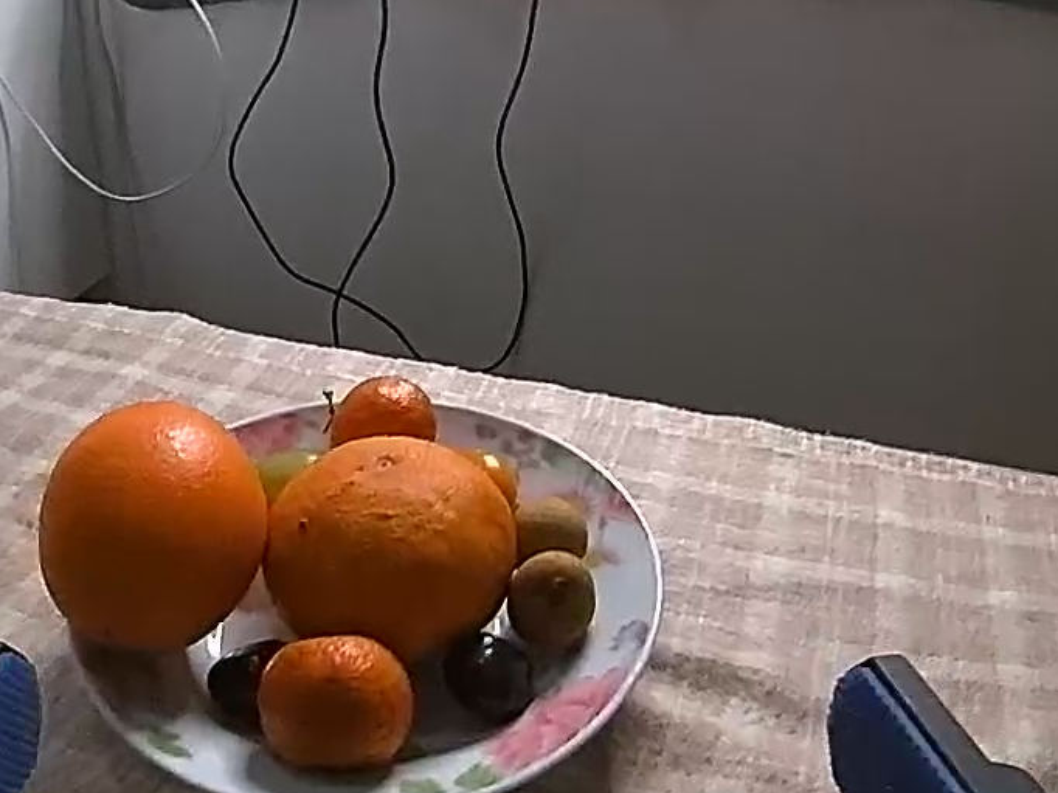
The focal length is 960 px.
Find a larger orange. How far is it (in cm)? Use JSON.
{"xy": [151, 542], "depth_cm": 23.2}
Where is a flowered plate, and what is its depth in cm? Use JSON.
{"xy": [151, 703], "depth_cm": 24.4}
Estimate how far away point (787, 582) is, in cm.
31.4
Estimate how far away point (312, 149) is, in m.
0.70
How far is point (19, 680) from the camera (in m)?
0.10
